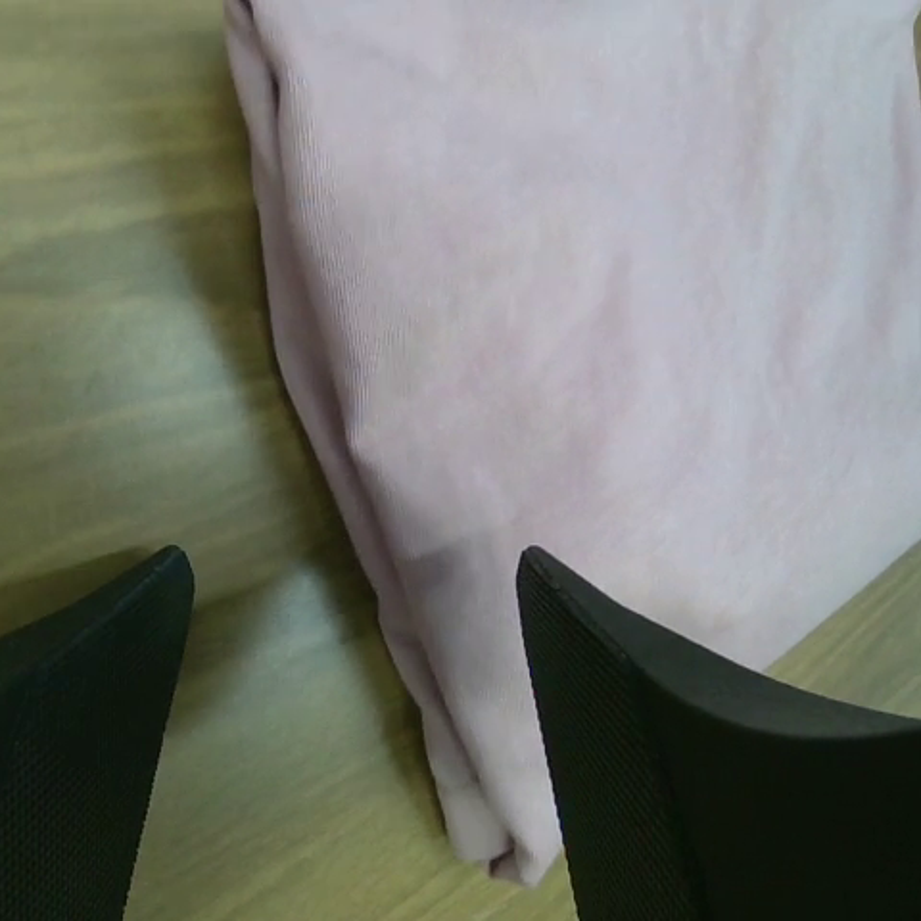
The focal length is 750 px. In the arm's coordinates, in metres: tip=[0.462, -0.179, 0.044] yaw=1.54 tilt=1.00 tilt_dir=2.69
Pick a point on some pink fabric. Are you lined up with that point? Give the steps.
Pink fabric: pixel (626, 298)
Going straight down, the gripper lands at: (295, 552)
Offset right in the image ≈ 0.083 m
Offset up in the image ≈ 0.063 m
Image right, in the arm's axes = (cos(yaw), sin(yaw)) = (cos(1.54), sin(1.54)) = (0.031, 1.000)
Image up, in the arm's axes = (-sin(yaw), cos(yaw)) = (-1.000, 0.031)
Move = offset right * image right + offset up * image up = 0.083 * (0.031, 1.000) + 0.063 * (-1.000, 0.031) = (-0.060, 0.085) m
New position = tip + move = (0.462, -0.179) + (-0.060, 0.085) = (0.402, -0.094) m
Length of the move = sqrt((-0.060)^2 + 0.085^2) = 0.104 m
Lined up (within 0.02 m)? 0.104 >= 0.02, so no
